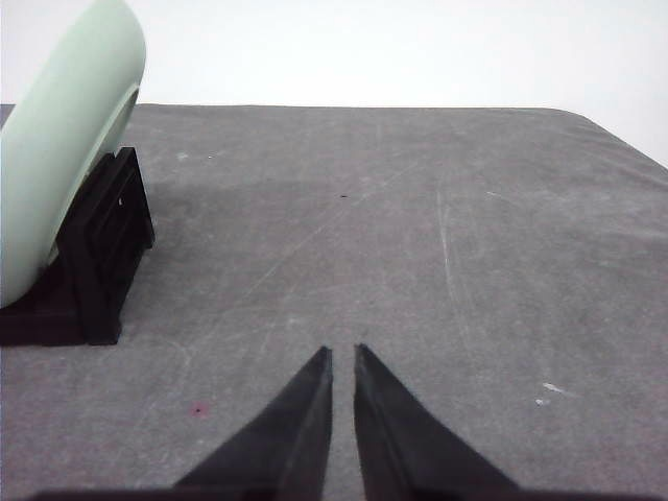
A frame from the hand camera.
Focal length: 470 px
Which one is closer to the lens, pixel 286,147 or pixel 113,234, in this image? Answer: Pixel 113,234 sits closer.
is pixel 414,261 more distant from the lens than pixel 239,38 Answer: No.
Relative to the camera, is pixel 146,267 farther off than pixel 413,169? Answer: No.
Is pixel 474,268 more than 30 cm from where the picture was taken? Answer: Yes.
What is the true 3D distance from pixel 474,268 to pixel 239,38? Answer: They're about 47.4 cm apart.
